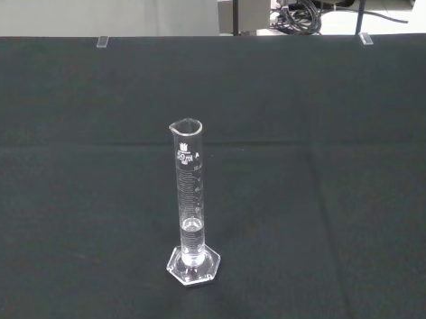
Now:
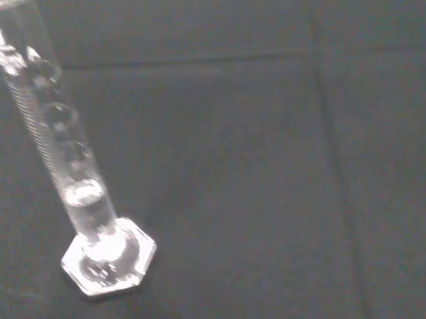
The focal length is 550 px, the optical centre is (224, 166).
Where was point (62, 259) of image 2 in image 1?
[167, 264]
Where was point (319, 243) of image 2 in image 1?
[316, 260]
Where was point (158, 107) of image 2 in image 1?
[207, 171]
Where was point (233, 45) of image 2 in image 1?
[250, 131]
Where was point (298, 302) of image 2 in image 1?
[307, 291]
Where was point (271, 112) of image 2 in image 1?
[280, 178]
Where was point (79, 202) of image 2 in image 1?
[191, 229]
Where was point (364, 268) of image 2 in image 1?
[342, 274]
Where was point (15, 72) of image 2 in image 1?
[186, 163]
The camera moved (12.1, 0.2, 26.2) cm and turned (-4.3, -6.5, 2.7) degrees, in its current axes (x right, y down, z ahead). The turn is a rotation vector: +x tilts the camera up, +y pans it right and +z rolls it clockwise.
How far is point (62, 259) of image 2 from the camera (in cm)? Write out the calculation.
Same point in image 1: (167, 264)
Lens distortion: small
Corrected for the turn = (167, 264) rotated by (4.3, 6.5, -2.7) degrees = (234, 223)
Disparity in x = 234 - 62 = 172 px
Pixels from centre = 234 - 224 = 10 px
Depth = (focal length * move right - pixels from centre * move ahead) / disparity = (550 * 12.1 - 10 * 26.2) / 172 = (6655 - 262) / 172 = 6393 / 172 = 37.2 cm
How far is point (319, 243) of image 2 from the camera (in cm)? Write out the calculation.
Same point in image 1: (316, 260)
Lens distortion: small
Corrected for the turn = (316, 260) rotated by (4.3, 6.5, -2.7) degrees = (384, 214)
Disparity in x = 384 - 319 = 65 px
Pixels from centre = 384 - 224 = 160 px
Depth = (focal length * move right - pixels from centre * move ahead) / disparity = (550 * 12.1 - 160 * 26.2) / 65 = (6655 - 4192) / 65 = 2463 / 65 = 37.9 cm
